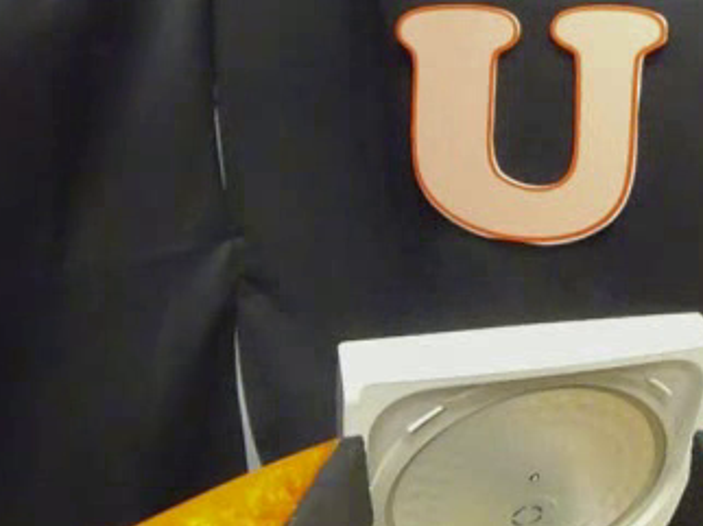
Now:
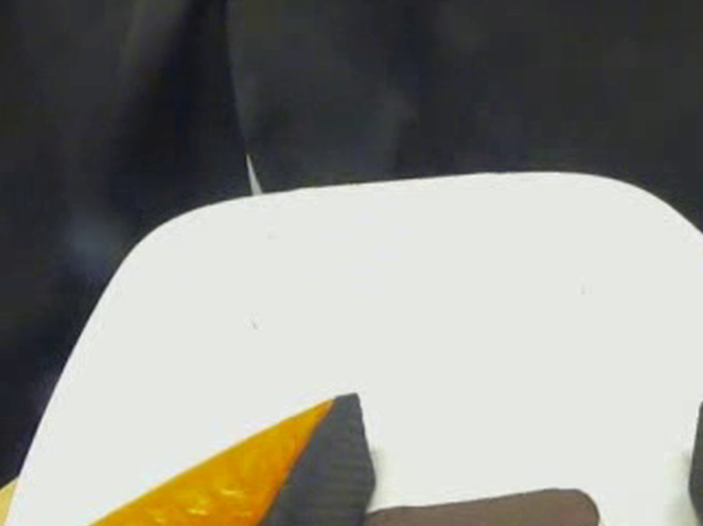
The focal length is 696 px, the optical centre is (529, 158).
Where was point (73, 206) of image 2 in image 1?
[112, 502]
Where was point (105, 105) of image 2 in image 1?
[137, 415]
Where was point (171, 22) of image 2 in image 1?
[188, 338]
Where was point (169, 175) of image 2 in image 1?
[185, 470]
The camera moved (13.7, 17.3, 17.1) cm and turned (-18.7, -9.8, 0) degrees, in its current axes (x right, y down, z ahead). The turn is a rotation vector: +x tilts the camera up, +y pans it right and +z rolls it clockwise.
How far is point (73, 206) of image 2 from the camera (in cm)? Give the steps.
Match in image 1: (112, 502)
Lens distortion: too large to triangulate
Estimated depth ≈ 67.4 cm
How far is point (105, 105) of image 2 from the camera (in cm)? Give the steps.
Match in image 1: (137, 415)
Lens distortion: too large to triangulate
Estimated depth ≈ 70.1 cm
